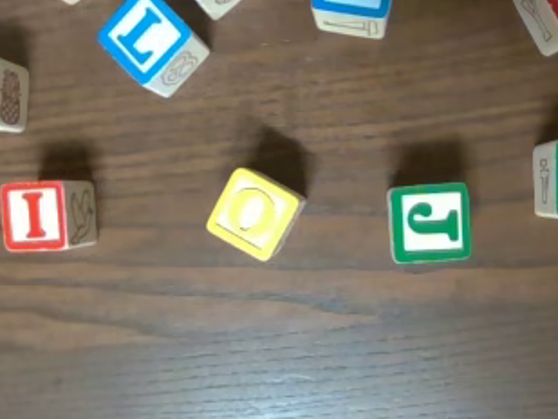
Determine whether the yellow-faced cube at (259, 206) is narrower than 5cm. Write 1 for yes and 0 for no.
1

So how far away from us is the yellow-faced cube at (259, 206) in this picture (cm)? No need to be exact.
24

